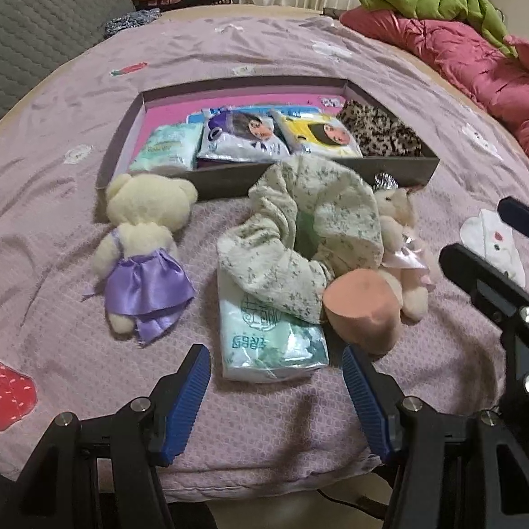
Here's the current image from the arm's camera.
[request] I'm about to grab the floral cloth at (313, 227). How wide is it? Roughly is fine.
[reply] Roughly 8 cm
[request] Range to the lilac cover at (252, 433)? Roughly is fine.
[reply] Roughly 14 cm
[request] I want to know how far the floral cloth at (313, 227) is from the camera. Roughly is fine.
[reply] Roughly 16 cm
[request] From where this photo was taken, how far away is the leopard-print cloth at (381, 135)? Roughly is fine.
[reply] Roughly 24 cm
